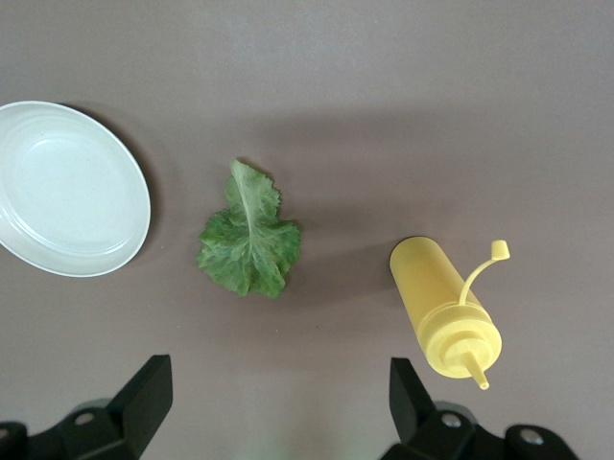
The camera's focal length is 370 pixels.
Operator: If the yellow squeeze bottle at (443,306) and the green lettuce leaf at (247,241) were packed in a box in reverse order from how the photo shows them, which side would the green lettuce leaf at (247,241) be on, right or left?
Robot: right
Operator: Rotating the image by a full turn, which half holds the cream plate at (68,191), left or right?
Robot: left
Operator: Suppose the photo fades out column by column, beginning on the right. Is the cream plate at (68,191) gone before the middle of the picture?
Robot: no
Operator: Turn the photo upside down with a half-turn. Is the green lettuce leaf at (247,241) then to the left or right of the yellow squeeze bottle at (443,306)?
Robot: right
